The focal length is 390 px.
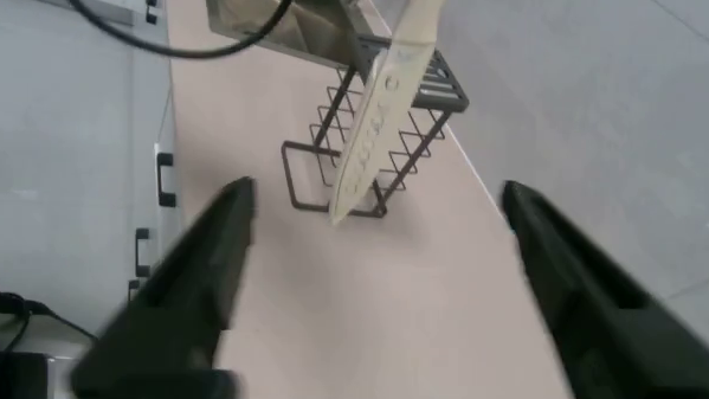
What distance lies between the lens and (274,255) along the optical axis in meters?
0.45

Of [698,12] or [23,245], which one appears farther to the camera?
[23,245]

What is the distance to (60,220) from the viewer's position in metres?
1.14

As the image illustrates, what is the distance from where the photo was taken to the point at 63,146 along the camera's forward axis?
1.29 m

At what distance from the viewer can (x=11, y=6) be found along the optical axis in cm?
158.3

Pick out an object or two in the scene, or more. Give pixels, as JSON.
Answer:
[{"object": "black wire rack", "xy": [295, 178]}, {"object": "perforated blade", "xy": [372, 130]}]

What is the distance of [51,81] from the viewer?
1439 mm

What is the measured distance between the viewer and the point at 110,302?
3.459 ft

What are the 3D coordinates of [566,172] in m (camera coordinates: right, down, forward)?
(0.359, -0.046, 0.657)

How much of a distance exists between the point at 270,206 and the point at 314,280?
0.11 m

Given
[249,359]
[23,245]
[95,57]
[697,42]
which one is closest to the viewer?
[249,359]

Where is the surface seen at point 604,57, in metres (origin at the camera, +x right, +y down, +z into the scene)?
(0.400, -0.228, 0.620)

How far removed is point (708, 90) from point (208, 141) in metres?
0.66

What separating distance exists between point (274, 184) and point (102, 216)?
37.97 inches

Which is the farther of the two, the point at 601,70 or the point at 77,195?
the point at 77,195

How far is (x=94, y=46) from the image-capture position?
1.64m

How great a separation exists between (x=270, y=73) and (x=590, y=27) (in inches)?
21.43

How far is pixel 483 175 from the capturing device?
31.15 inches
